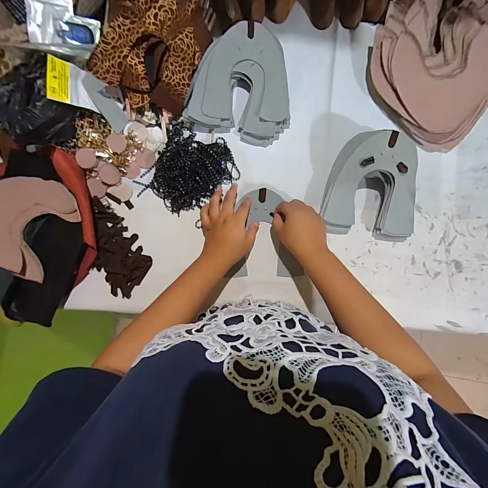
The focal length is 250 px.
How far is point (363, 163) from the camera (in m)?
0.404
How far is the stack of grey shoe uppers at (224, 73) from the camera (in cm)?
46.3
